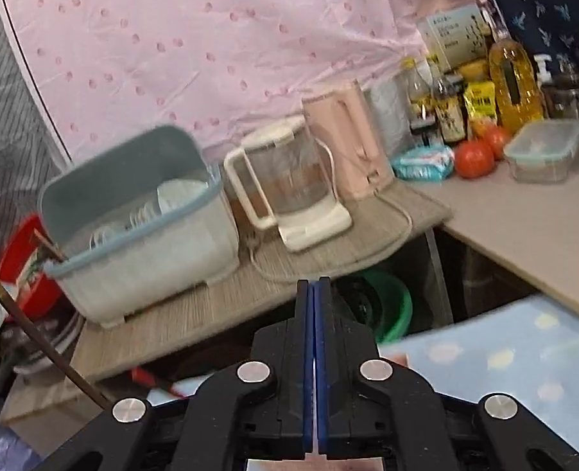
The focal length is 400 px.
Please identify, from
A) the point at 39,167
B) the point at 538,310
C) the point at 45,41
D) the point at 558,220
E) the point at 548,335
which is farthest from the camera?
the point at 39,167

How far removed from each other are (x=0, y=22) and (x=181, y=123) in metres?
0.56

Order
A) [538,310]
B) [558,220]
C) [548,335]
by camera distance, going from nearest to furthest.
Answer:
[548,335], [538,310], [558,220]

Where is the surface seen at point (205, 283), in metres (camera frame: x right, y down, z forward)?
(-0.169, 0.097, 0.789)

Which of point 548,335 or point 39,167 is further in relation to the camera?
point 39,167

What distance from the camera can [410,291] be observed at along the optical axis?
3.141ft

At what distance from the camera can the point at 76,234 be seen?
2.832 feet

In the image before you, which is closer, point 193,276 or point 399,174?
point 193,276

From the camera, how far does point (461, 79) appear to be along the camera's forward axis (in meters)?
0.93

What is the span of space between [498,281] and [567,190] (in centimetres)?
29.6

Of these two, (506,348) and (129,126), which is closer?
(506,348)

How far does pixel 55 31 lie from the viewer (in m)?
0.73

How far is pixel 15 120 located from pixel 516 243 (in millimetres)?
1102

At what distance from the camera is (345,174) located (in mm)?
840

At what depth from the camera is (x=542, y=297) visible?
482mm

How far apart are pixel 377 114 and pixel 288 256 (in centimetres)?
50.2

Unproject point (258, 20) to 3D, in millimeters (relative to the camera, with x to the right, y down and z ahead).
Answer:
(-80, -504, 842)

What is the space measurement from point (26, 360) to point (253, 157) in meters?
0.69

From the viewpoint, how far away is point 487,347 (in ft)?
1.51

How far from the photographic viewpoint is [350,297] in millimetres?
866

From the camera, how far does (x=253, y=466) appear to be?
43.9 cm

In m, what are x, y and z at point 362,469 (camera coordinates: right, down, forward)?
(0.068, 0.235, 0.344)

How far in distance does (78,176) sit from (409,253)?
29.40 inches
